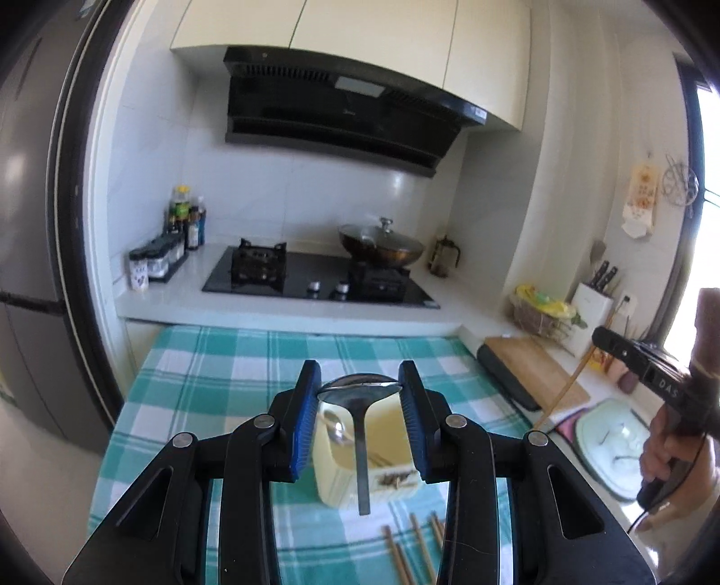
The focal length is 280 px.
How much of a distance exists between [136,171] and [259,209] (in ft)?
1.913

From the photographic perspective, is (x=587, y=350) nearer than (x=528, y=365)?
No

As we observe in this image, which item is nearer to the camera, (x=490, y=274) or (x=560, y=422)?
(x=560, y=422)

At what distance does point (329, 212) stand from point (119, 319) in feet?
3.014

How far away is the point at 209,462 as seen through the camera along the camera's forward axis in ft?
0.202

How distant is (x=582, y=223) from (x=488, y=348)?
0.630 m

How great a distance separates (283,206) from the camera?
3.627 ft

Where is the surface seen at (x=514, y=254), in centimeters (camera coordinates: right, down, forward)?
(57.3, -15.7, 89.4)

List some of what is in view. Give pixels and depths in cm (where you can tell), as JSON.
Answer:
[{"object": "green lid", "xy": [617, 445]}, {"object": "steel spoon", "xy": [360, 405], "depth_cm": 11.1}, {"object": "knife block", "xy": [591, 296], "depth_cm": 71.7}, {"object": "stove", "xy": [314, 279]}, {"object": "cream utensil holder", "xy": [335, 477], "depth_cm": 27.8}, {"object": "wok", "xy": [383, 248], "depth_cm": 85.4}]

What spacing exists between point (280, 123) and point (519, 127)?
906 millimetres

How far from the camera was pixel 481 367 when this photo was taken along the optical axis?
725mm

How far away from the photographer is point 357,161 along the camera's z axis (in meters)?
1.095

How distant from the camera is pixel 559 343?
826mm

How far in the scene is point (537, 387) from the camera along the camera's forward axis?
0.542 meters

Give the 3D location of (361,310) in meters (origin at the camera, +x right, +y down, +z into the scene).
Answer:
(0.012, 0.037, 0.787)

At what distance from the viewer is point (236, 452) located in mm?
61

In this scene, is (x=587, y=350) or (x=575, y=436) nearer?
(x=575, y=436)

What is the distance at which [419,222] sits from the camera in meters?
1.283
